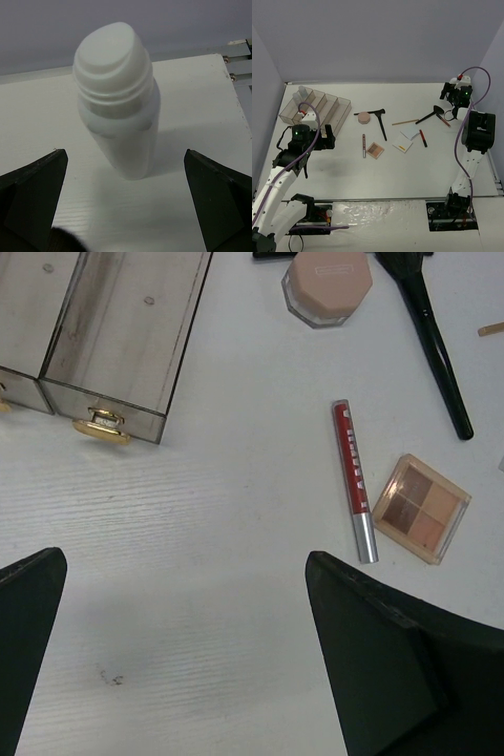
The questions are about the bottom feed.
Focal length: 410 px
(1) What is the fingertip distance to the square palette seen at <421, 508>?
[a] 70 in
[b] 10 in
[c] 20 in
[d] 37 in
Solution: b
(2) Which way is the red lip pencil seen at <349, 478> from the gripper, left or right?
[a] left
[b] right
Solution: b
(3) Tell me whether the jaws would still fall short of the red lip pencil seen at <349, 478> once pushed 4 in along their axis.
[a] No
[b] Yes
Solution: b
